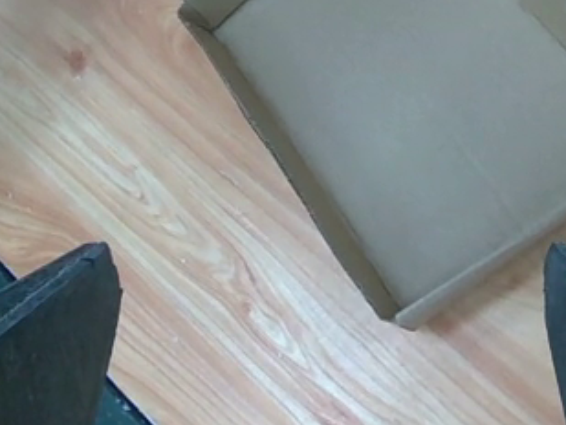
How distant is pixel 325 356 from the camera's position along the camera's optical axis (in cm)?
36.4

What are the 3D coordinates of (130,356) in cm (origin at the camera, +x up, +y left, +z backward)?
(-7.2, 7.6, -40.6)

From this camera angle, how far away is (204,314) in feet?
1.293

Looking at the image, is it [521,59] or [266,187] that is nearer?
[521,59]

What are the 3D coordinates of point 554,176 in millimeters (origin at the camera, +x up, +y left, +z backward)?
(16, -119, -336)

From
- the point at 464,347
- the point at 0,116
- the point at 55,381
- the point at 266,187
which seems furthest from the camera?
the point at 0,116

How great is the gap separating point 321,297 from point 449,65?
12.5 cm

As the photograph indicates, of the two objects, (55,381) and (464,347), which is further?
(464,347)

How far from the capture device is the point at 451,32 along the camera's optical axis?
369 mm

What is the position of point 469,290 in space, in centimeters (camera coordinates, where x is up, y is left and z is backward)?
(-3.4, -8.2, -34.0)

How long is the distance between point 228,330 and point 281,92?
0.121m

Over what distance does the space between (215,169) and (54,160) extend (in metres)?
0.106

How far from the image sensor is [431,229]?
1.157 feet

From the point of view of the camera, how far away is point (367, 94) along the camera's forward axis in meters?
0.380

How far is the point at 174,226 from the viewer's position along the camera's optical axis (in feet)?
1.350

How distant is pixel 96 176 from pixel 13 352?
0.342m

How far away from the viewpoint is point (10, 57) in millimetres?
485

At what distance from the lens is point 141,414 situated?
399 mm

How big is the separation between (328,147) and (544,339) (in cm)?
13.4

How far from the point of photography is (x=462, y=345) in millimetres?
339

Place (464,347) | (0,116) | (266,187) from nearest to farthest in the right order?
1. (464,347)
2. (266,187)
3. (0,116)

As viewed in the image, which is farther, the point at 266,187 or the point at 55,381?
the point at 266,187

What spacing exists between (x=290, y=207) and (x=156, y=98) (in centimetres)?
10.5
